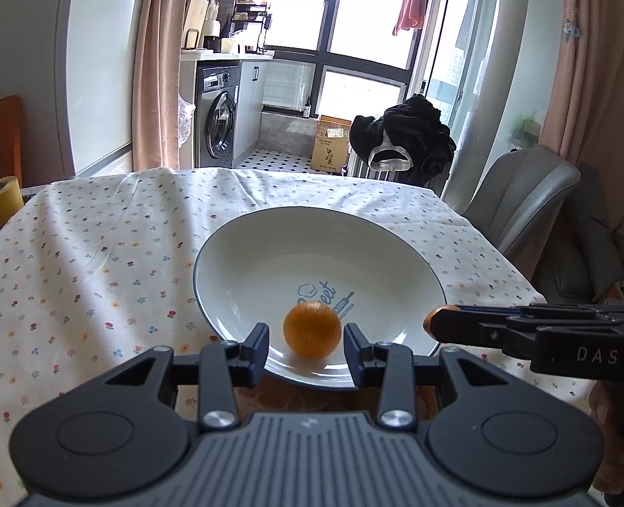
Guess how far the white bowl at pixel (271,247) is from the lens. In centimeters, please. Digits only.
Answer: 29
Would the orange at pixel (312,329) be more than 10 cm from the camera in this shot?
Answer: yes
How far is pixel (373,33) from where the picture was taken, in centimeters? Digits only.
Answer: 211
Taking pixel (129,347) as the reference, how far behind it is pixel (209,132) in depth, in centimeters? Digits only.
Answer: 141
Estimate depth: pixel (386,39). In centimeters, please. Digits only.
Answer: 212
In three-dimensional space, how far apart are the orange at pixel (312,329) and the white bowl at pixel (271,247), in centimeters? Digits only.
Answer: 13
